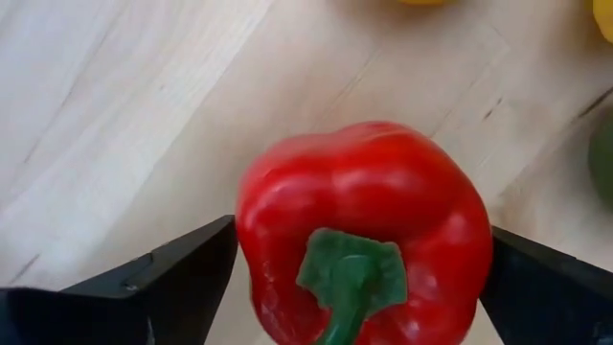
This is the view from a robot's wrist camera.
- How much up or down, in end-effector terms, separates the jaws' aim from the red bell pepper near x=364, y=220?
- Up 1.4 cm
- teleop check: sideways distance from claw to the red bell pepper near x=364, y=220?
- Right 0.5 cm
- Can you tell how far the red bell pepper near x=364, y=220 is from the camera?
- 8.6 cm
